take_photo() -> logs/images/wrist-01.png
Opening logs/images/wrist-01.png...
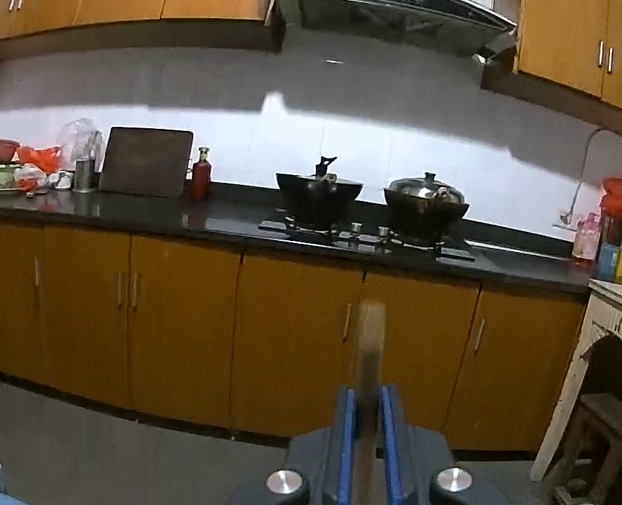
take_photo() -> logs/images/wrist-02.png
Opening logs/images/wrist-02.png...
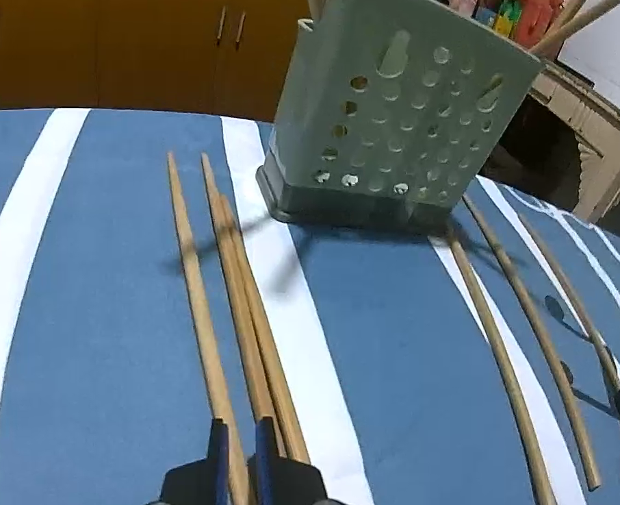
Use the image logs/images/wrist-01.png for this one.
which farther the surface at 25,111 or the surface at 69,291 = the surface at 25,111
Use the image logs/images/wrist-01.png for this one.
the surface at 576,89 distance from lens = 1.35 m
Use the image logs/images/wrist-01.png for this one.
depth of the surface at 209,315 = 1.36 m
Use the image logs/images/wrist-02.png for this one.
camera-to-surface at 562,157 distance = 1.39 m
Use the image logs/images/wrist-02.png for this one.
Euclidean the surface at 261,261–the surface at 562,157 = 1.60 m
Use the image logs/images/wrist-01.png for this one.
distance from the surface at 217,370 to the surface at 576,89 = 1.69 m
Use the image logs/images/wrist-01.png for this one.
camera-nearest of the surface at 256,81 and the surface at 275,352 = the surface at 275,352
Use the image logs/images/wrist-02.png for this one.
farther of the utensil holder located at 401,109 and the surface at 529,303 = the surface at 529,303
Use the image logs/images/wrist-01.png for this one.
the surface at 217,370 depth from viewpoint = 1.40 m
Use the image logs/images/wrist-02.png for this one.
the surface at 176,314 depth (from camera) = 0.17 m
